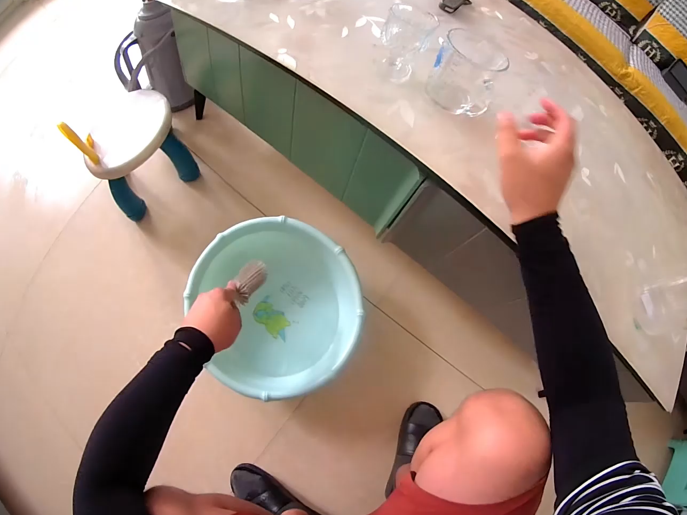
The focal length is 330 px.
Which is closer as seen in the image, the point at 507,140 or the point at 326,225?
the point at 507,140

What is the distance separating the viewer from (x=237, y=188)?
758 mm

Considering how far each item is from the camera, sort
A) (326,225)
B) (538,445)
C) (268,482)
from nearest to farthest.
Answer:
(538,445)
(268,482)
(326,225)

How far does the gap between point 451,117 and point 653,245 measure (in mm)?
482

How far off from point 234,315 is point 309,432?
0.376m

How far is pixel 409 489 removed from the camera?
0.345 m

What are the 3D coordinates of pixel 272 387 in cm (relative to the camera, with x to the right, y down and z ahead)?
(-13.6, 23.4, 55.9)

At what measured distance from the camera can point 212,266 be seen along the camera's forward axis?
0.621 meters

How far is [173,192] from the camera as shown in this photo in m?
0.705

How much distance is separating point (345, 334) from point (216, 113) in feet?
2.231

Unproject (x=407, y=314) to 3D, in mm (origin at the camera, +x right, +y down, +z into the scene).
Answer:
(145, 130, 737)

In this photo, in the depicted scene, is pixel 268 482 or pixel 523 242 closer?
pixel 523 242

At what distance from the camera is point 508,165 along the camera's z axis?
0.280 metres

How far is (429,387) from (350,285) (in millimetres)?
300

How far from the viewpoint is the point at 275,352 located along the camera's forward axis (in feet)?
2.085

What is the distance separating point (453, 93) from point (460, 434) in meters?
0.442

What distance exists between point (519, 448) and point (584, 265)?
0.923 feet

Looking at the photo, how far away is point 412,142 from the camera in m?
0.385

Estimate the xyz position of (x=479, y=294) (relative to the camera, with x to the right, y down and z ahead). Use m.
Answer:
(0.287, 0.078, 0.651)

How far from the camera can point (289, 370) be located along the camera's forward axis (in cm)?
60.0

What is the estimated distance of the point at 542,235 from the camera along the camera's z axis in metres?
0.304

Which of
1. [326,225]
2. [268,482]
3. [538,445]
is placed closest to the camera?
[538,445]

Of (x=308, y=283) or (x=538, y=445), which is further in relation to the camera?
(x=308, y=283)
